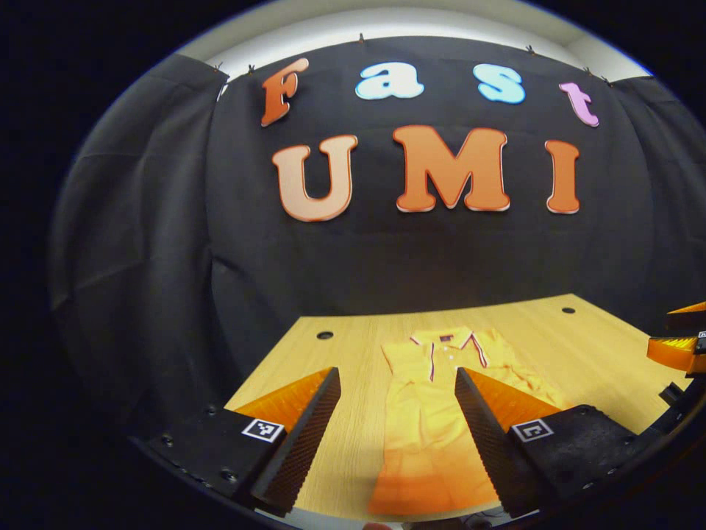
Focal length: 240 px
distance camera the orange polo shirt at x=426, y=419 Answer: around 31.3 cm
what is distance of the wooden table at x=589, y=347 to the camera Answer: around 33.6 cm
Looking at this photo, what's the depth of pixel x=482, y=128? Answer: around 56.4 cm
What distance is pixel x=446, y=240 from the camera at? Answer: around 72.2 cm
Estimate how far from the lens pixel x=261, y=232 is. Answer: around 83.9 cm
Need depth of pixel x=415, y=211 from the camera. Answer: around 71.6 cm
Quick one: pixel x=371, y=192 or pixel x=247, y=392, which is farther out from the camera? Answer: pixel x=371, y=192
